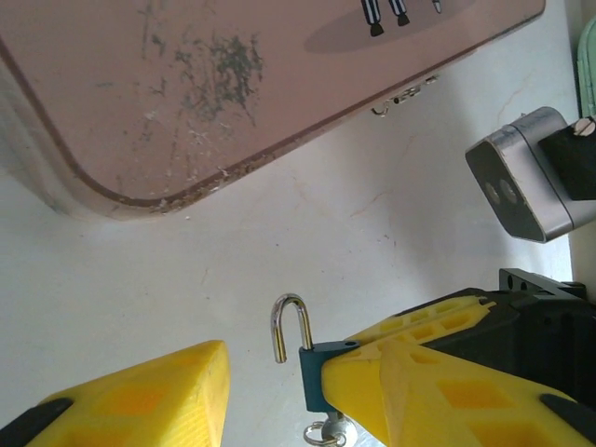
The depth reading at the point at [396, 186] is 24.6 centimetres.
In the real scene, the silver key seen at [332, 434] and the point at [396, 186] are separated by 15.9 centimetres, point to point.
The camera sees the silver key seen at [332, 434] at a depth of 14.0 centimetres.
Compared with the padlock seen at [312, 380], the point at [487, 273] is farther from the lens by 17.7 centimetres.
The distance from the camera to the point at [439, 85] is 28.2 centimetres.
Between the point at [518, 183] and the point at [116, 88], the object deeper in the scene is the point at [518, 183].
